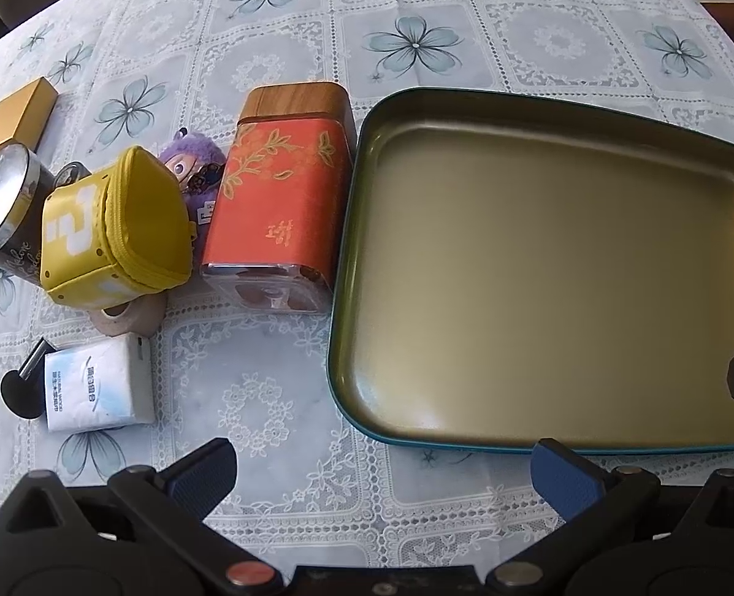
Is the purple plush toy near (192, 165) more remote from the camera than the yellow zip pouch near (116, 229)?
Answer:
yep
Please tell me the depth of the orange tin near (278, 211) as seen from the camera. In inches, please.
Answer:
about 8.5 inches
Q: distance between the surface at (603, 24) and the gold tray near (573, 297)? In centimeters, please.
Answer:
about 28.3 centimeters
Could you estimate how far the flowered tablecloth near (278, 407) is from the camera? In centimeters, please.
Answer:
about 24.7 centimeters
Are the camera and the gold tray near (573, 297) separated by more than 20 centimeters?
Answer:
yep
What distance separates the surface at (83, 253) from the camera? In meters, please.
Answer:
about 0.193 meters
